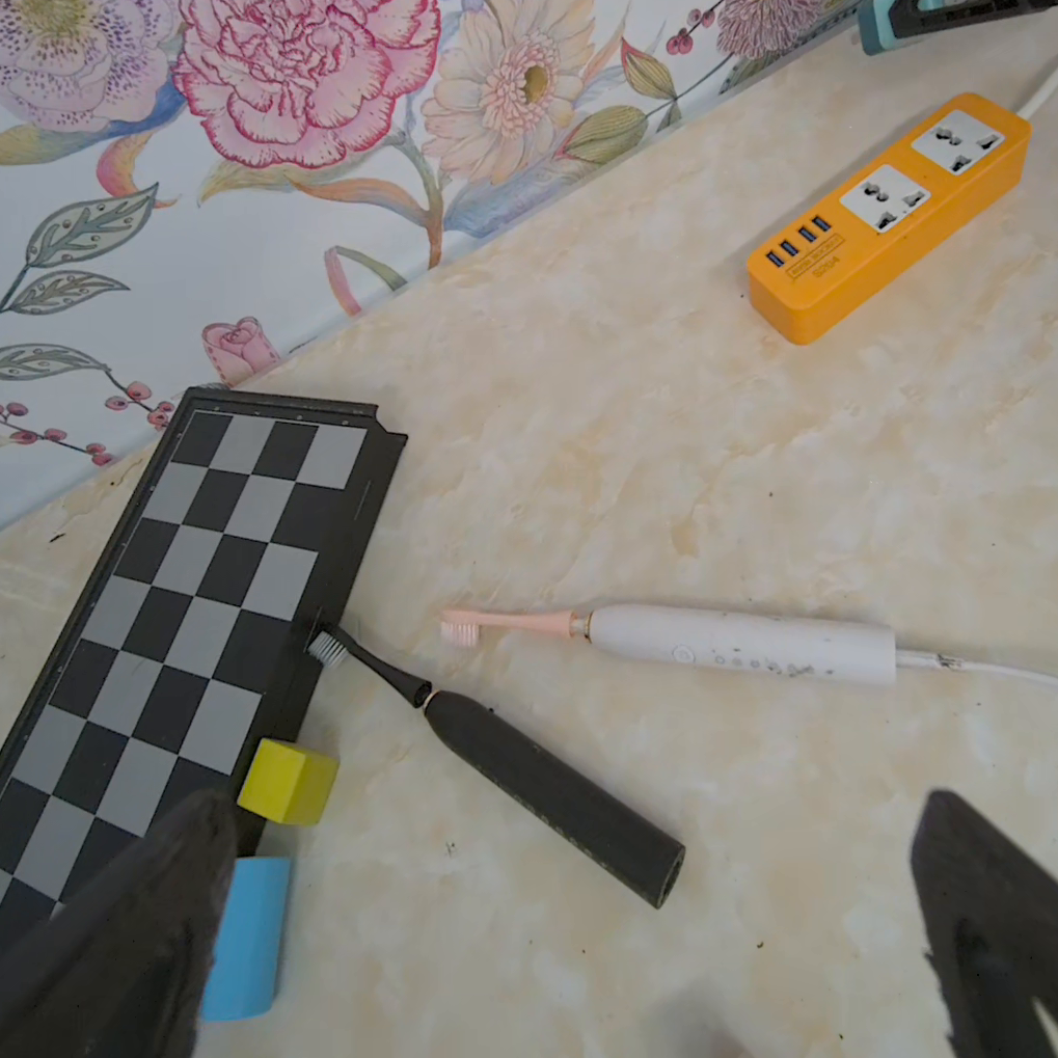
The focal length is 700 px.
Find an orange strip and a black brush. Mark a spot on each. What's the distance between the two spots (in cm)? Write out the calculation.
Orange strip: pixel (883, 220), depth ≈ 37.2 cm
Black brush: pixel (550, 805), depth ≈ 30.0 cm
Gap across the image ≈ 31.0 cm
Depth gap = 37.2 − 30.0 = 7.2 cm
Distance = √(gap across the image² + depth gap²) = √(31.0² + 7.2²) = 31.8 cm
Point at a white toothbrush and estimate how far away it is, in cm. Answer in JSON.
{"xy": [742, 644], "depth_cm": 30.8}
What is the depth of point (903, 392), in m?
0.358
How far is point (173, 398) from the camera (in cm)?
52.8
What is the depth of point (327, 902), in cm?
33.3
